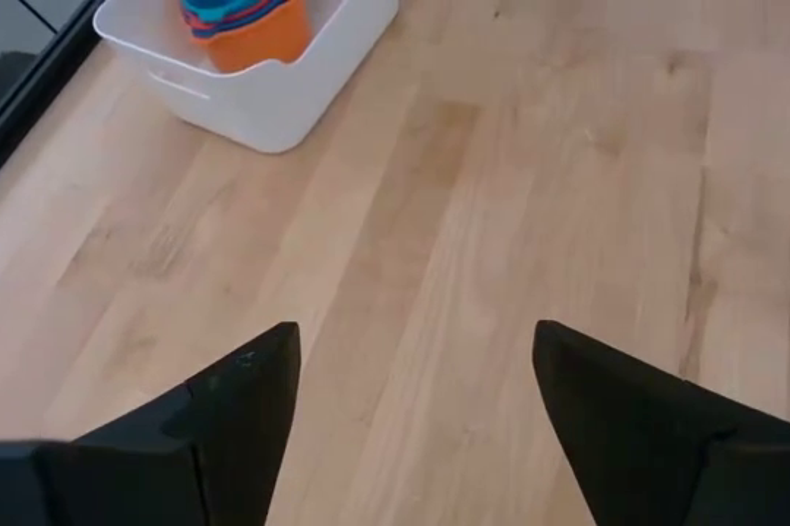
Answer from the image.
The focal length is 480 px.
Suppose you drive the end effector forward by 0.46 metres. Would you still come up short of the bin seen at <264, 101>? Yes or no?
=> No.
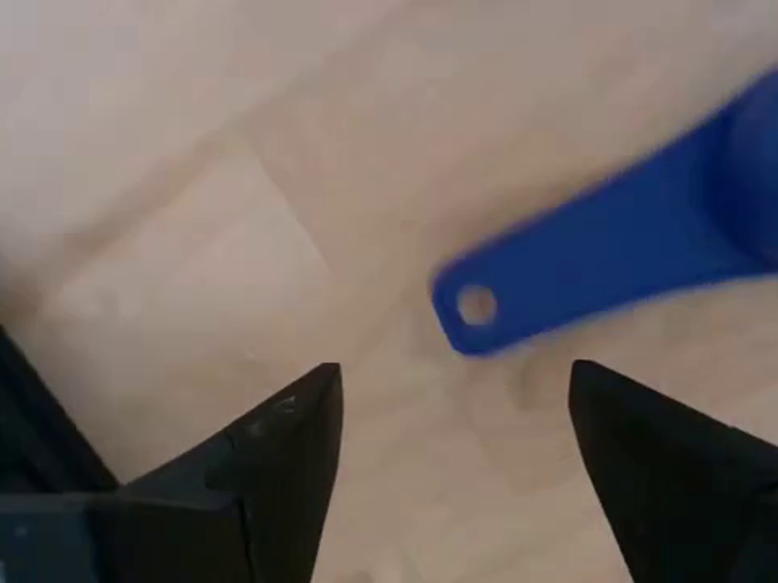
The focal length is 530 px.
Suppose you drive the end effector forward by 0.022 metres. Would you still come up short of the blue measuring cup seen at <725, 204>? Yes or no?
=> Yes.
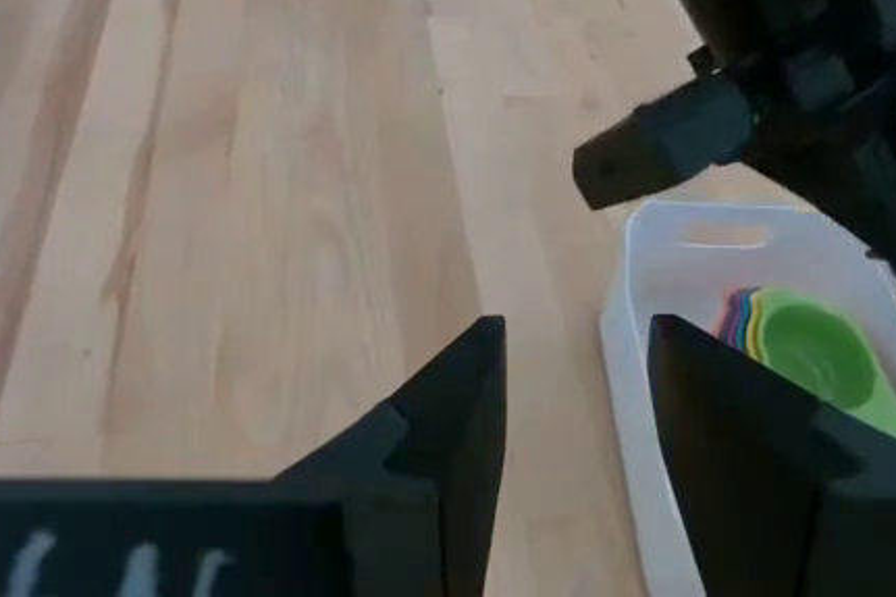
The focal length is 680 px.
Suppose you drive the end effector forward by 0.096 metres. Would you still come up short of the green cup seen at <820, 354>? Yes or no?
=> Yes.
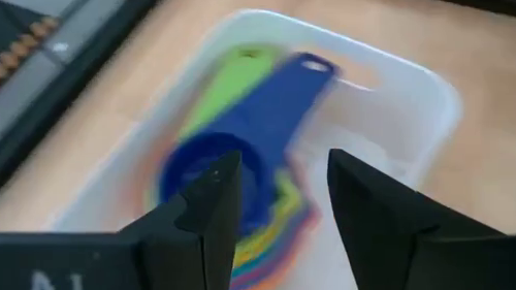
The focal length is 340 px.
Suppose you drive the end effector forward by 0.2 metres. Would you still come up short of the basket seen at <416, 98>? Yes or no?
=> No.
